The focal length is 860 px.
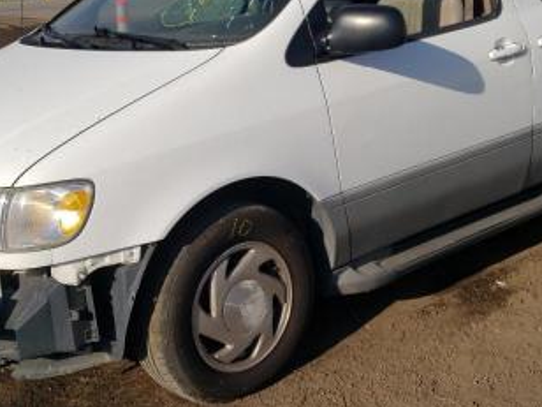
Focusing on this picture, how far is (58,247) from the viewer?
9.26ft

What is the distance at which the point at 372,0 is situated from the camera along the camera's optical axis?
3920mm

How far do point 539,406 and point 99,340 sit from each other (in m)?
1.60

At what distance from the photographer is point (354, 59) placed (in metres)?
3.38

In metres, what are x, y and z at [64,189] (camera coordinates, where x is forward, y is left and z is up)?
(2.81, 0.67, 0.05)

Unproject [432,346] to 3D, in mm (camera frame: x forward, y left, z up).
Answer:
(3664, -680, -598)

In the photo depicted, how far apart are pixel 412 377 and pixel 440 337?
36 centimetres

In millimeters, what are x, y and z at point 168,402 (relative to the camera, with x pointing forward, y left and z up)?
(3439, 398, -768)

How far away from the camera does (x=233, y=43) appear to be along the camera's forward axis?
3.24 metres

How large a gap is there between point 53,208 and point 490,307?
211 cm

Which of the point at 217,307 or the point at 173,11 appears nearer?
the point at 217,307

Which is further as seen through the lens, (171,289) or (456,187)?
(456,187)

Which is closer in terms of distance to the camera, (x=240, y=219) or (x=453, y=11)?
(x=240, y=219)

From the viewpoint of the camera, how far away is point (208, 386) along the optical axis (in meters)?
3.25

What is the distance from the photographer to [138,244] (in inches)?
115

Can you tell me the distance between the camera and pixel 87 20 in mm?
4101

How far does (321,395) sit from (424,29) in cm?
162

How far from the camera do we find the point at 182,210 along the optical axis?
9.77ft

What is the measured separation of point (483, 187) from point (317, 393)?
1.27 metres

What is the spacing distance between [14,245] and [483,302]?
2.20m

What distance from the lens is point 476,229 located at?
3.98 meters
